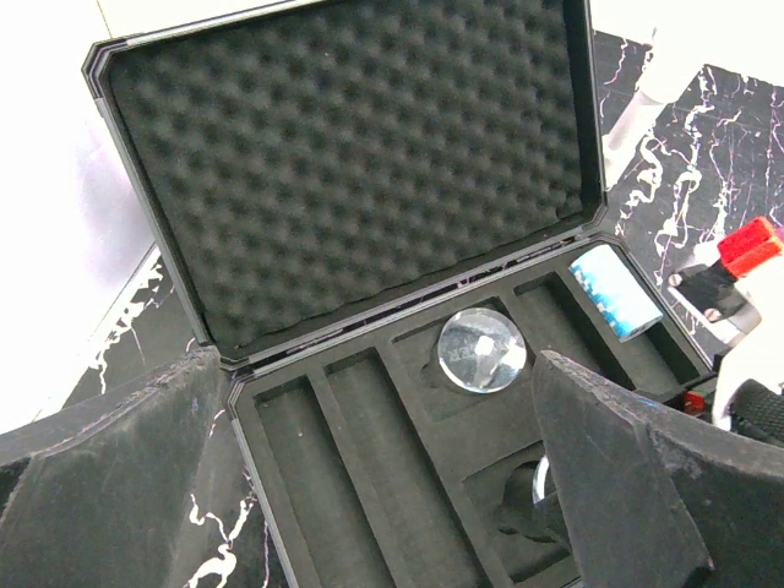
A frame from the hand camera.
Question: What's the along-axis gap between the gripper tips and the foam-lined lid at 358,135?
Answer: Approximately 9.4 inches.

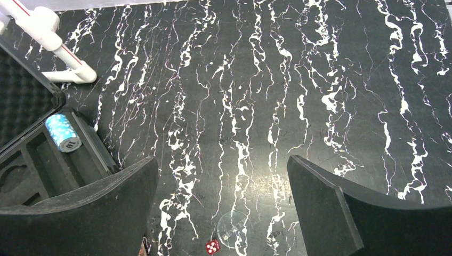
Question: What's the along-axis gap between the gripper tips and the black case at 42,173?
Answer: Approximately 5.4 inches.

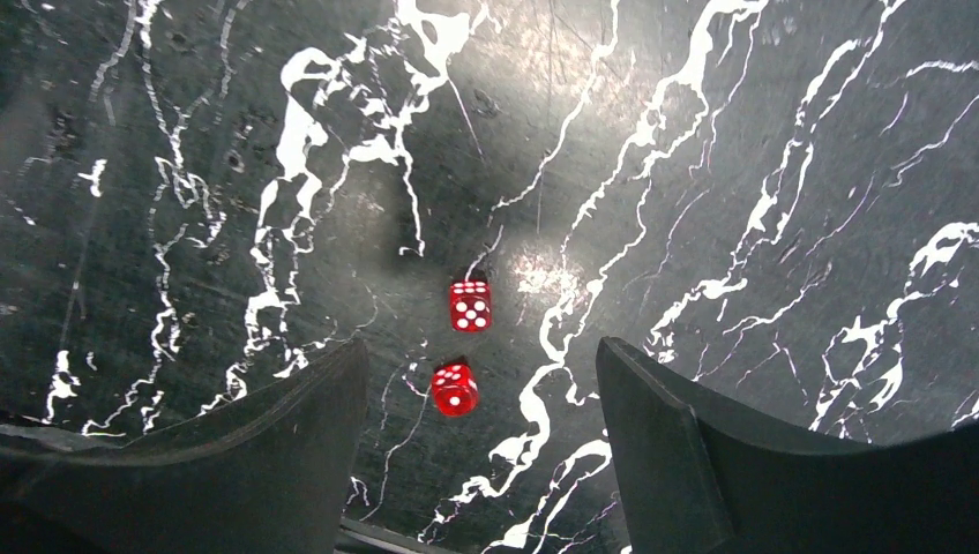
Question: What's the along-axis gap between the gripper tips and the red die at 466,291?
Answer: Approximately 2.1 inches.

